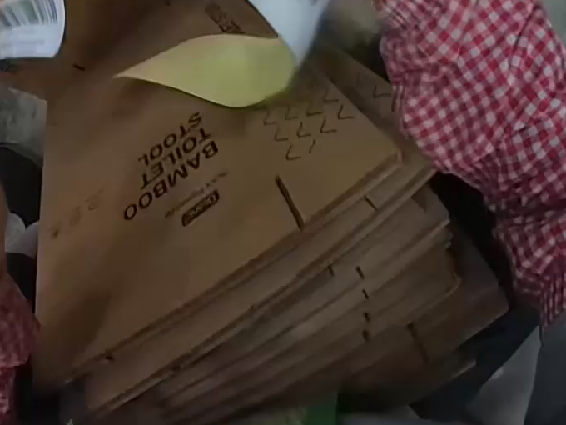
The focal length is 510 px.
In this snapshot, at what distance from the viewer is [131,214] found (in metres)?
0.42

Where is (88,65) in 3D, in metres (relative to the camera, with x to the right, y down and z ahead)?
(-0.285, -0.220, 0.699)

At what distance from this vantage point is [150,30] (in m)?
0.70

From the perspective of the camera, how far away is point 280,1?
277 millimetres

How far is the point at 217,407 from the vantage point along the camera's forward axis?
1.192ft

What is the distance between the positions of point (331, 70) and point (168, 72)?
0.14 meters

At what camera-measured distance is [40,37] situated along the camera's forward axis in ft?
0.61

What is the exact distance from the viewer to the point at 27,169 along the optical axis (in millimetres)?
722

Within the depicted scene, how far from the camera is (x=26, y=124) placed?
0.71 metres

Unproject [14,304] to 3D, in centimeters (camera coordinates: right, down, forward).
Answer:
(-15.5, 5.9, 27.1)

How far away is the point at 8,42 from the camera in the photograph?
0.19m

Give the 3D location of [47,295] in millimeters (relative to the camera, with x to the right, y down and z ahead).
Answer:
(-203, 78, 415)

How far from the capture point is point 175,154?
436mm
